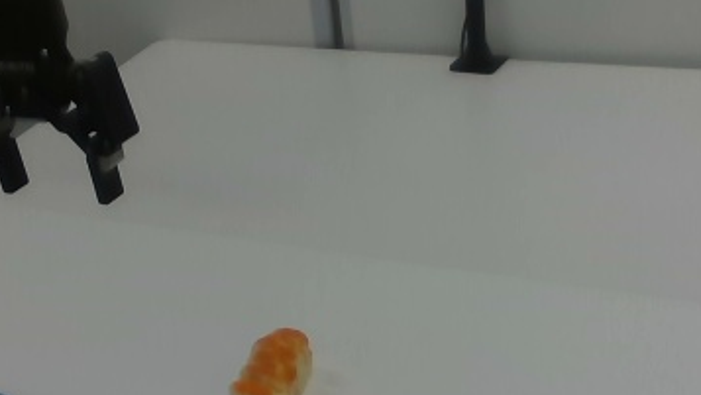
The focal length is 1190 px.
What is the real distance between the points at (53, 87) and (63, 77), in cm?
1.0
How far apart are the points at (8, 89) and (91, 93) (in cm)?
7.4
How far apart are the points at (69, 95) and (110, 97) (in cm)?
4.1
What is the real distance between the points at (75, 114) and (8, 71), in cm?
5.4
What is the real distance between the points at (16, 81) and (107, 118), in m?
0.075
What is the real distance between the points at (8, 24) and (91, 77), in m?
0.061
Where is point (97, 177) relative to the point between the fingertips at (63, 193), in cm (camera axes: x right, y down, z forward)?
3.2, -0.7, -4.3
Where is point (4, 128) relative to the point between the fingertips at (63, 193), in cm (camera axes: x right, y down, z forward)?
-4.4, -4.7, 0.4
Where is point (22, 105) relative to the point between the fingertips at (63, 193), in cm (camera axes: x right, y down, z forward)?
-1.9, -5.6, -4.4
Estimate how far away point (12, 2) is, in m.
0.757
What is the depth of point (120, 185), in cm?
82.9
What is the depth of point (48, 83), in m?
0.794
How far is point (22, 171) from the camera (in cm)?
88.3
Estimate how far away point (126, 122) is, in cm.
80.3
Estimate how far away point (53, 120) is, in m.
0.801
